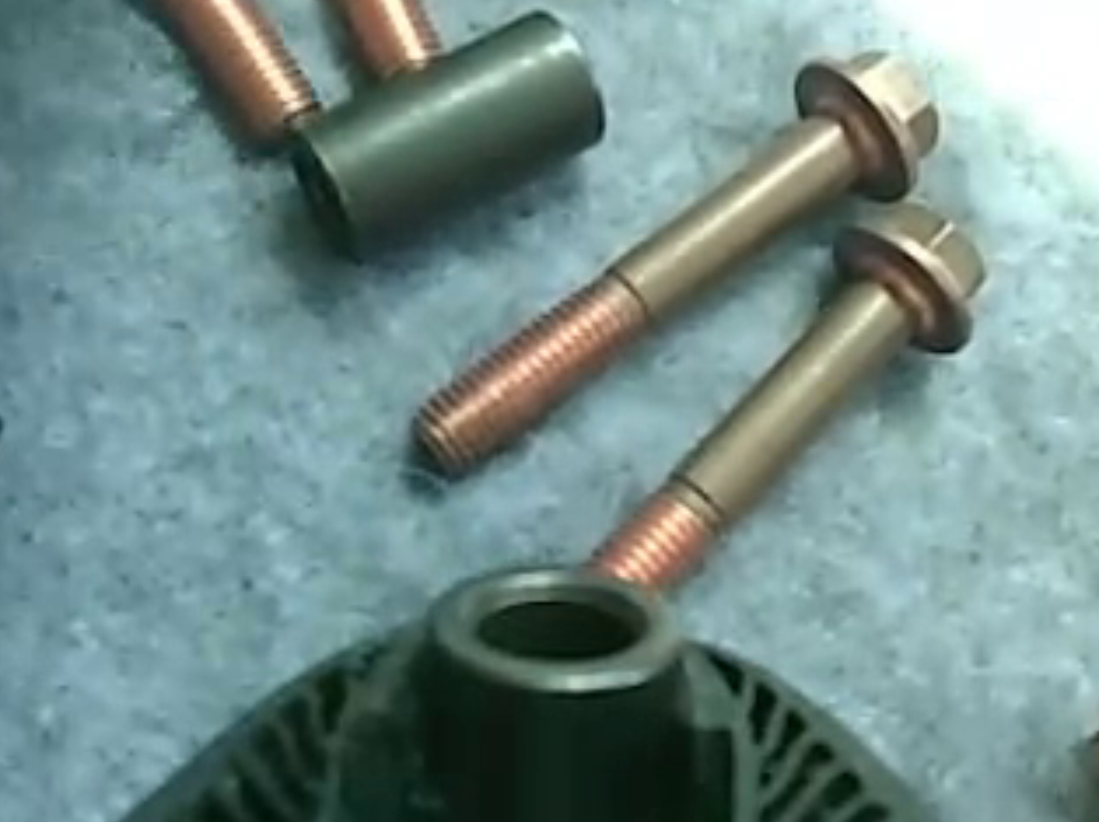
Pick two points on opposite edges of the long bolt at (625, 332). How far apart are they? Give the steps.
Physical span ≈ 7.2 cm
Edges: (468, 471), (915, 78)
Apparent span = √((915 - 468)² + (471 - 78)²) = 595 px
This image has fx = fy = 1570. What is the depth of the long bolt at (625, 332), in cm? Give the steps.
Distance from the camera = focal length × physical span / apparent span = 1570 × 7.2 / 595 = 19.0 cm
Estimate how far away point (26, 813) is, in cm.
16.4
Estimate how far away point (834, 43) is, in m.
0.21
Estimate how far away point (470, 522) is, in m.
0.18
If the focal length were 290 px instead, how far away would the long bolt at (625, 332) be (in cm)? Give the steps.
Distance from the camera = focal length × physical span / apparent span = 290 × 7.2 / 595 = 3.5 cm
